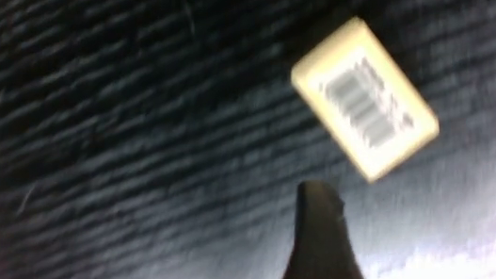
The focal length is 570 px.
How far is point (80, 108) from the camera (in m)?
0.159
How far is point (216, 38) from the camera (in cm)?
15.4
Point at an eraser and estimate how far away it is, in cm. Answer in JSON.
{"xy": [351, 82], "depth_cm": 14.4}
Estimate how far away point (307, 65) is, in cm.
14.6
